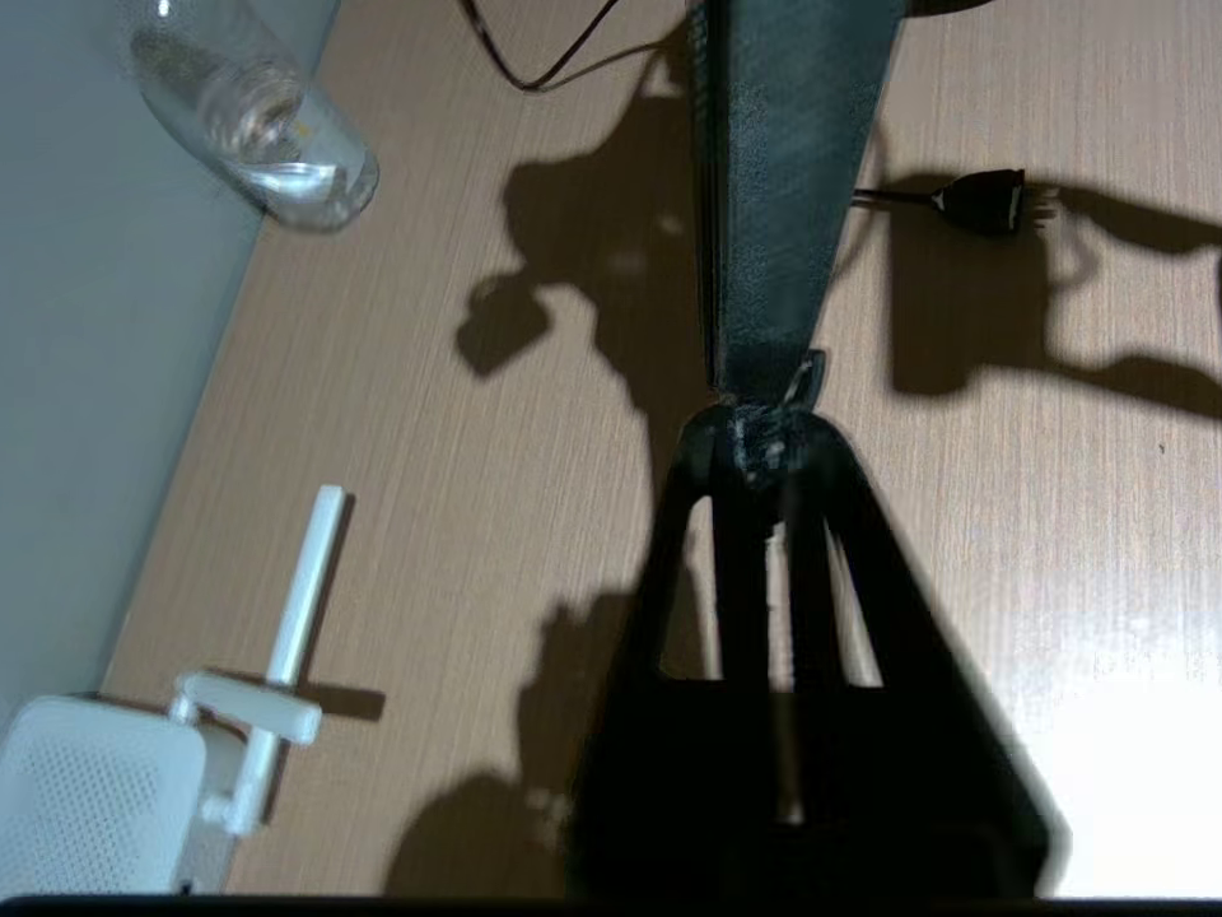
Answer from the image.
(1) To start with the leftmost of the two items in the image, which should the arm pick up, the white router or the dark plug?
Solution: the white router
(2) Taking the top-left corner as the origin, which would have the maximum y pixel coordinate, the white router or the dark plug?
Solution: the white router
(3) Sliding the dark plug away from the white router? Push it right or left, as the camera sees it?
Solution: right
